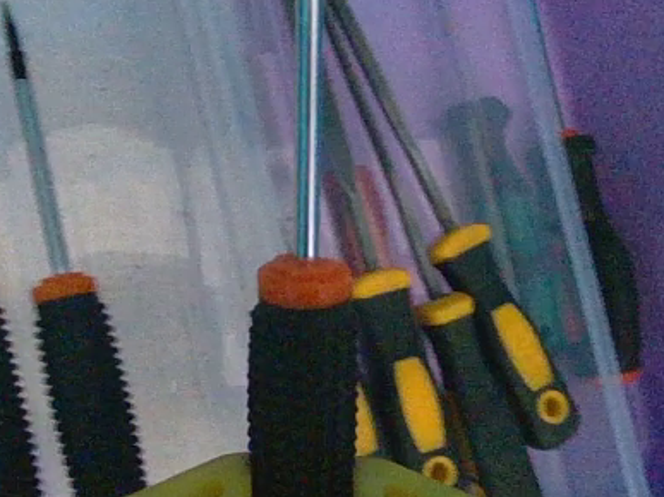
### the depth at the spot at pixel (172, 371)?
22.9 cm

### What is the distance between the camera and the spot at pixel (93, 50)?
23.0 cm

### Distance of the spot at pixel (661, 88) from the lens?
24.5 cm

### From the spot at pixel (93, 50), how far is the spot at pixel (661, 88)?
20.3 cm

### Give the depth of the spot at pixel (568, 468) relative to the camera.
18.1 cm

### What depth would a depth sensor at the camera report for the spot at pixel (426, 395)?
16.2 cm

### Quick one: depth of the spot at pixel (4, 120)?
21.8 cm

